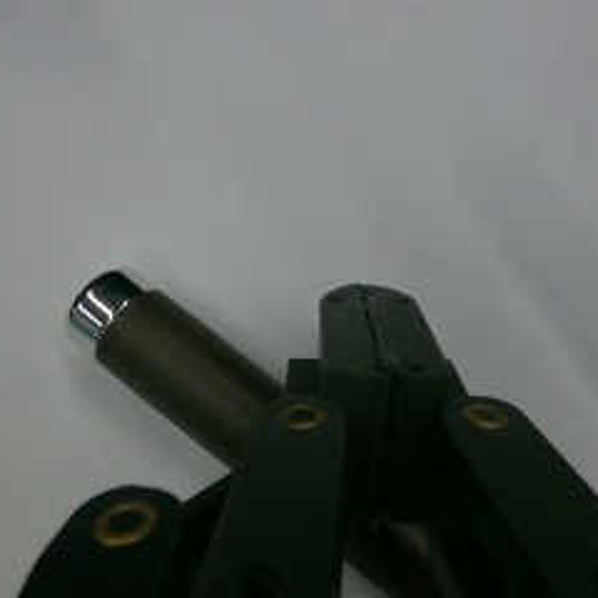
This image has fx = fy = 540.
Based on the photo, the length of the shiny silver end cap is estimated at 15 millimetres.
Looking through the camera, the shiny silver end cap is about 113 millimetres away.
